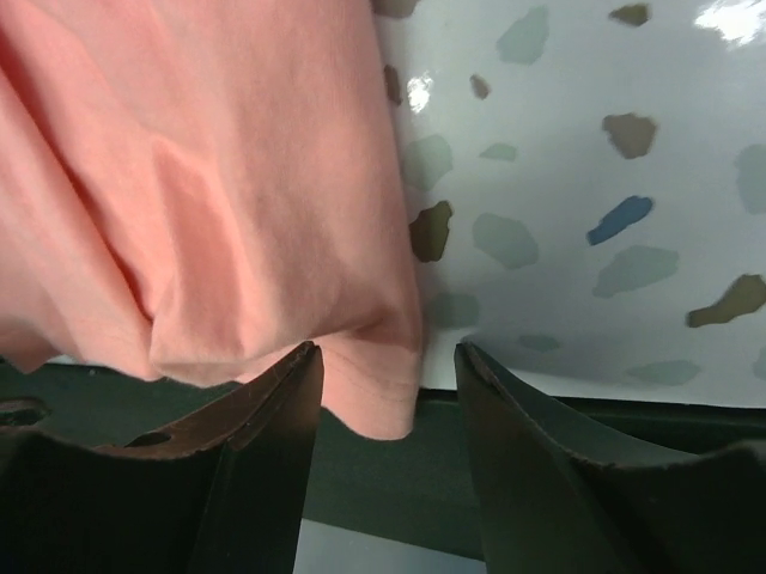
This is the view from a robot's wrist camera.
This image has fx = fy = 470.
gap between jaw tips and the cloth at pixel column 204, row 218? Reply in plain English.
Around 69 mm, I'd say.
